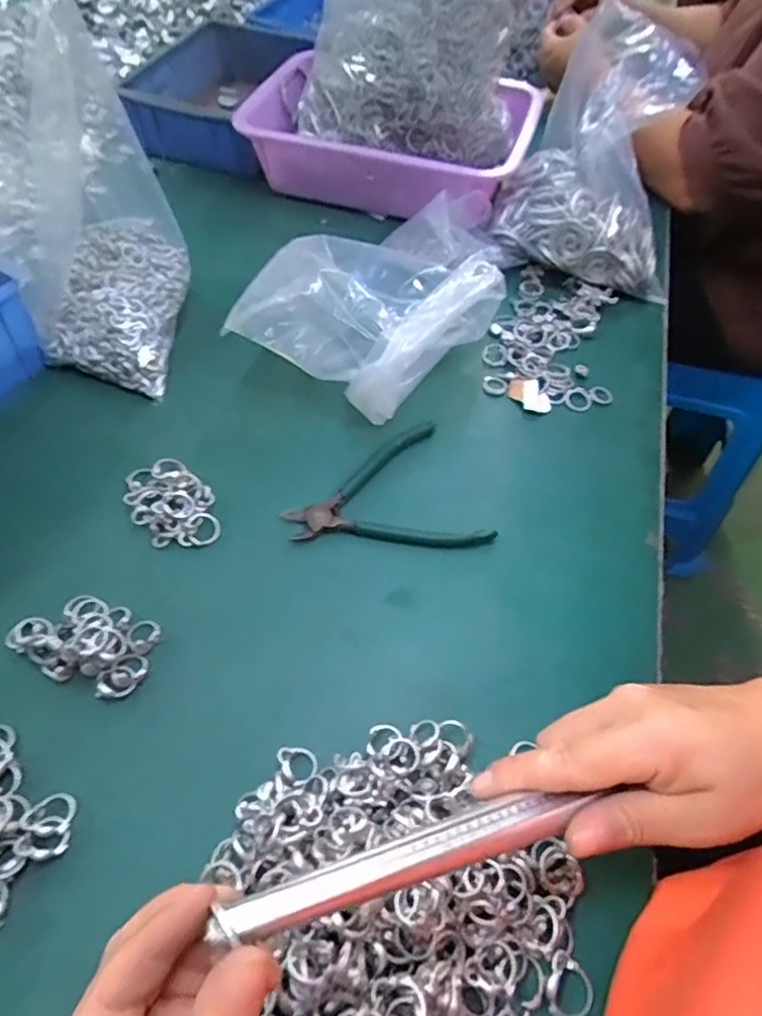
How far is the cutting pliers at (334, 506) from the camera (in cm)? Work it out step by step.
Opposite edges: (292, 536), (497, 536)
Actual size across the line of sight ≈ 15.2 cm
Size in pixels = 497 − 292 = 205 px
Focal length ≈ 610 px
Depth = focal length × actual size ÷ size in pixels = 610 × 15.2 ÷ 205 = 45.2 cm
